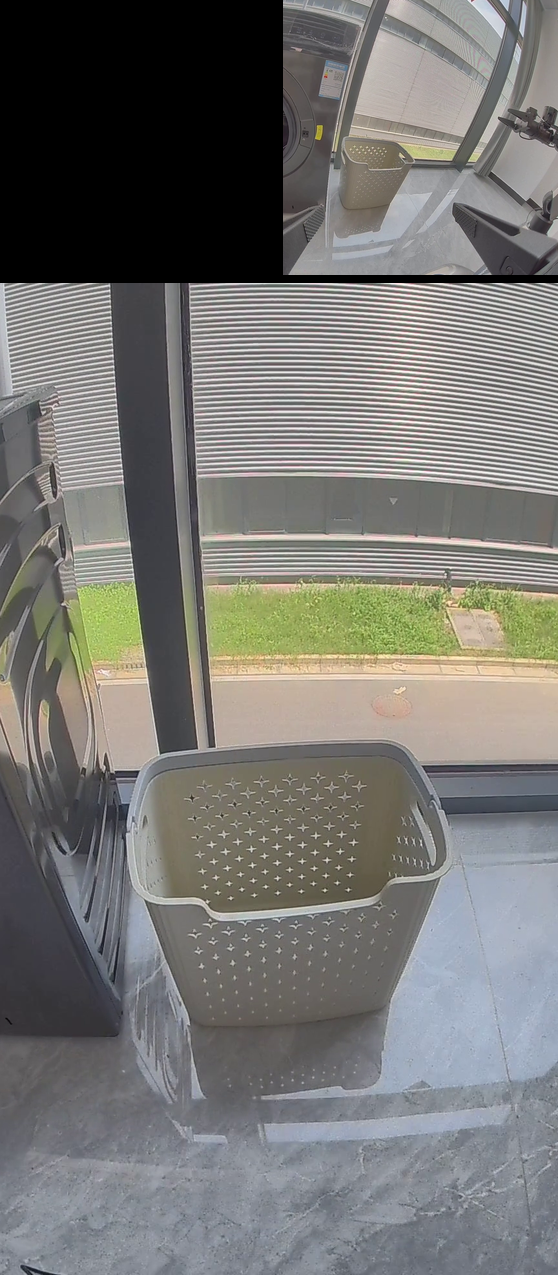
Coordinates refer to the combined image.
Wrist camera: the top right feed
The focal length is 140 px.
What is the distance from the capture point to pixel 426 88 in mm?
1154

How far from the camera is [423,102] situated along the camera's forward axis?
1.201m

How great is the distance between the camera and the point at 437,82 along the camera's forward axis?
1188 millimetres

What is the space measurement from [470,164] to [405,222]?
1.543 m

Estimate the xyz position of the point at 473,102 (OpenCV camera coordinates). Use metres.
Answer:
(0.621, -0.397, 1.568)

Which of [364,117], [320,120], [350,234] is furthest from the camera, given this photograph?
[364,117]

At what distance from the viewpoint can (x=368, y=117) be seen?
99.1 cm

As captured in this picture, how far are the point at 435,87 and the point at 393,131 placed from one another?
0.549 m

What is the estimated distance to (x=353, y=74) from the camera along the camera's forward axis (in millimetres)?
676

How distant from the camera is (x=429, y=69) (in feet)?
3.581

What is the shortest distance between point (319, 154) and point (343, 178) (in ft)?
0.864

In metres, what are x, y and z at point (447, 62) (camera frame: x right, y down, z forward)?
(0.265, -0.662, 1.154)

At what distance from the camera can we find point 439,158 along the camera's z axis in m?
1.705

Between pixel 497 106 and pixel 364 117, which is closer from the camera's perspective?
pixel 364 117

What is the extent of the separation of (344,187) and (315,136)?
0.356 metres

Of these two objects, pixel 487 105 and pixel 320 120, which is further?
pixel 487 105

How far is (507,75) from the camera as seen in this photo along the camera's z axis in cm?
141.5

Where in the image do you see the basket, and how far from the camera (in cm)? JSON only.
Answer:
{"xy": [371, 172], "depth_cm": 59.6}
